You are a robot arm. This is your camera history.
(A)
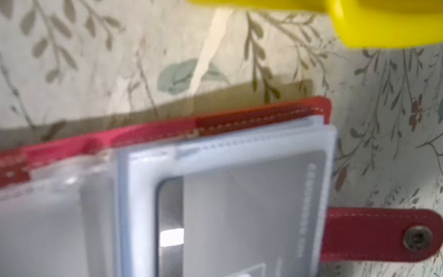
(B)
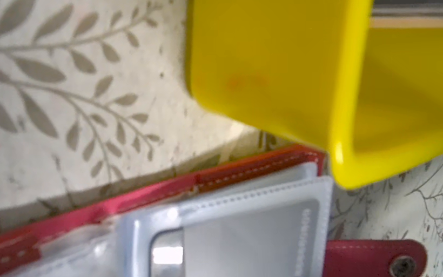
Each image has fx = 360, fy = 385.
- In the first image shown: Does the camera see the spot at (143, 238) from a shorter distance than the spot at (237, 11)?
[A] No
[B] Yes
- [B]
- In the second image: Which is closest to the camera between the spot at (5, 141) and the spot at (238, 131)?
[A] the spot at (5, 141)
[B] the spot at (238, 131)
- [A]
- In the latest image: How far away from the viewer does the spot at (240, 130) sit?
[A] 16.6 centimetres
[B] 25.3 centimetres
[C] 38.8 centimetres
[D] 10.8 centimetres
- [D]
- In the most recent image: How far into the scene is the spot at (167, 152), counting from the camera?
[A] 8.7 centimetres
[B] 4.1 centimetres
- [A]
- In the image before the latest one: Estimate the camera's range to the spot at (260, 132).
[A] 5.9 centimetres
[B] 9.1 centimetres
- [B]
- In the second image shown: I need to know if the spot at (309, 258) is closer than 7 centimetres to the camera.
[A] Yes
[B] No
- [B]
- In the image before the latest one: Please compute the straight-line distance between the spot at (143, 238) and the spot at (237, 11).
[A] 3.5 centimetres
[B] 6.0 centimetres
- [B]
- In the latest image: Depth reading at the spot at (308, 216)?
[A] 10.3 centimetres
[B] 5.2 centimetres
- [A]
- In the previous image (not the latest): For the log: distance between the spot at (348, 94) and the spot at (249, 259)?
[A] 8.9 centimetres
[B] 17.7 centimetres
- [A]
